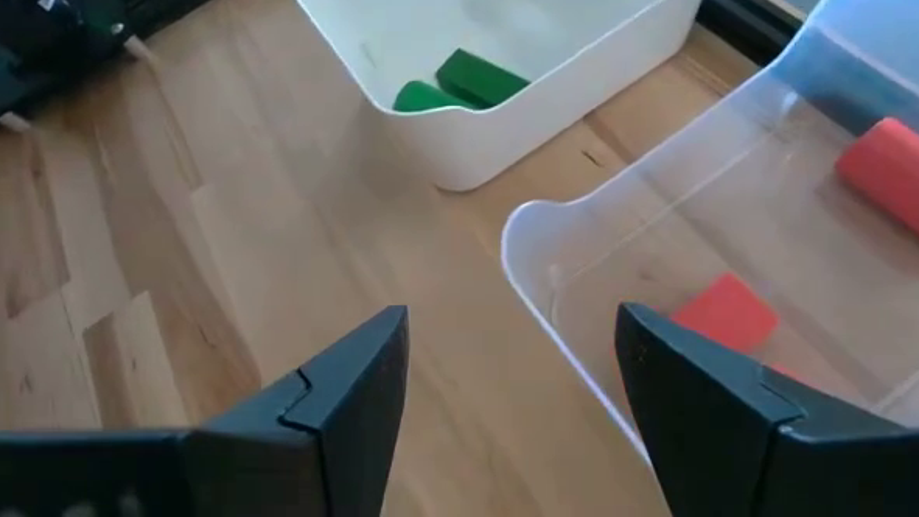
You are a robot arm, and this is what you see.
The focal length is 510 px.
If the image is turned a quarter turn clockwise, does the red block near (893, 165) end up lower or higher than the green block near (471, 78)?
[1] higher
[2] lower
Answer: [2]
After a left-right flip of the image, is the red block near (893, 165) to the right or left of the green block near (471, 78)?
[1] left
[2] right
Answer: [1]
Which of the green block near (471, 78) or the red block near (893, 165) survives longer if the picture is cropped downward from its top?
[1] the green block
[2] the red block
Answer: [2]
